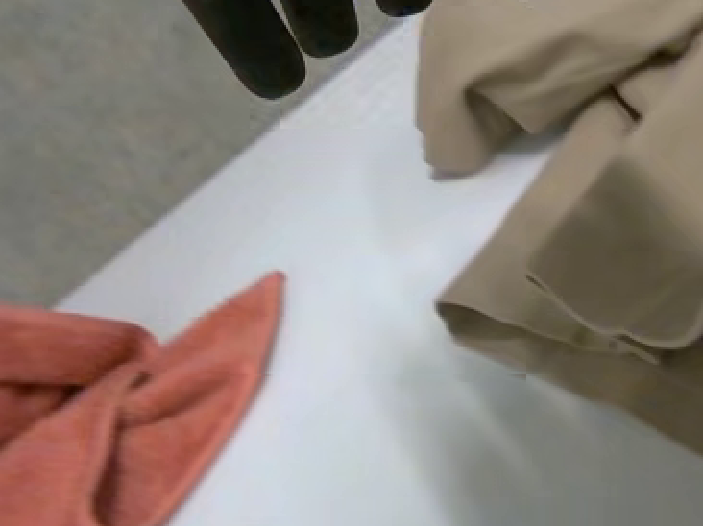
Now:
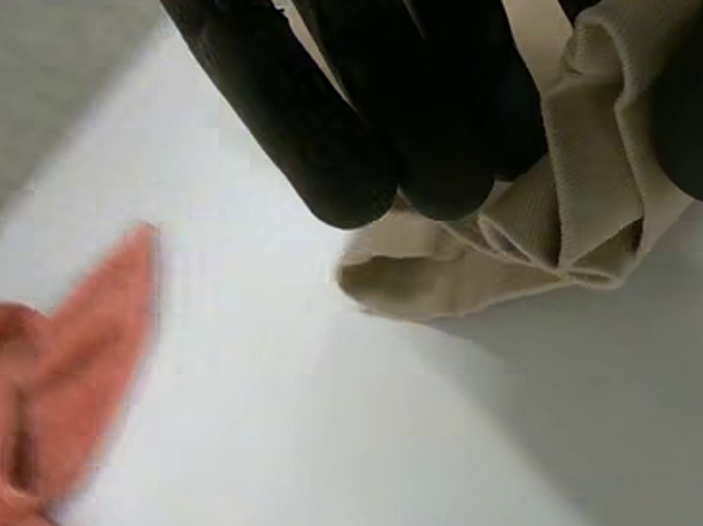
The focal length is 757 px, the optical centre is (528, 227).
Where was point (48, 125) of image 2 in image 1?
[203, 158]
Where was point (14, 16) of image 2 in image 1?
[199, 54]
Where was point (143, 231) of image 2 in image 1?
[274, 280]
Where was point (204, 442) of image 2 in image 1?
[294, 519]
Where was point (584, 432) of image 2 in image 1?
out of view
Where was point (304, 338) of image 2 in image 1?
[421, 430]
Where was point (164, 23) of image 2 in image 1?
[328, 82]
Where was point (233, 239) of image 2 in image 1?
[362, 305]
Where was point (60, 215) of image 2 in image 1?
[194, 246]
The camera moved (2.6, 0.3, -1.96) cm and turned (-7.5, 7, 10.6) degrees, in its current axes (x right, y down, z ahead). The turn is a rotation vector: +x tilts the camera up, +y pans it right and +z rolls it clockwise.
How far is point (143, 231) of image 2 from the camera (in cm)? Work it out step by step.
Same point in image 1: (274, 280)
Lens distortion: small
Corrected for the turn = (274, 280) rotated by (7.5, -7, -10.6) degrees = (174, 238)
Shift in x = 174 - 143 = 31 px
Pixels from centre = 174 - 528 = -354 px
Depth = (focal length * move right - pixels from centre * move ahead) / shift = (757 * 2.6 - (-354) * (-1.96)) / 31 = (1968.2 - 693.84) / 31 = 1274.36 / 31 = 41.1 cm
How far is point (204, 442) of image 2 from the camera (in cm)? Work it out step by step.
Same point in image 1: (294, 519)
Lens distortion: small
Corrected for the turn = (294, 519) rotated by (7.5, -7, -10.6) degrees = (252, 466)
Shift in x = 252 - 204 = 48 px
Pixels from centre = 252 - 528 = -276 px
Depth = (focal length * move right - pixels from centre * move ahead) / shift = (757 * 2.6 - (-276) * (-1.96)) / 48 = (1968.2 - 540.96) / 48 = 1427.24 / 48 = 29.7 cm
